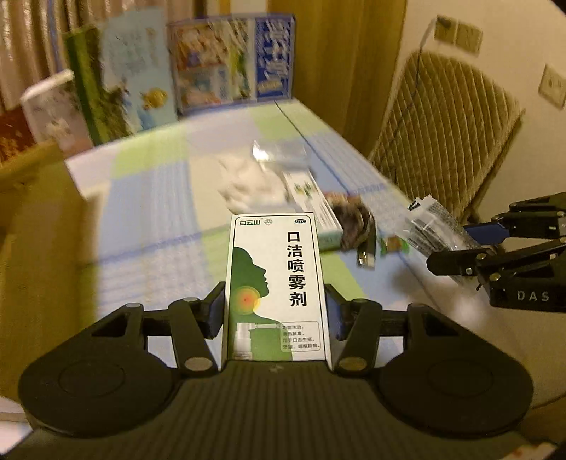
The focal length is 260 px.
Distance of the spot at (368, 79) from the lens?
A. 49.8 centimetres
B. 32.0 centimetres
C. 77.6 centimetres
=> C.
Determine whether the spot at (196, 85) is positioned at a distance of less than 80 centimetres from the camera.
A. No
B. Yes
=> B.
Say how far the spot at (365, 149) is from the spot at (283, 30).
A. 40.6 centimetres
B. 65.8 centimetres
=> B.
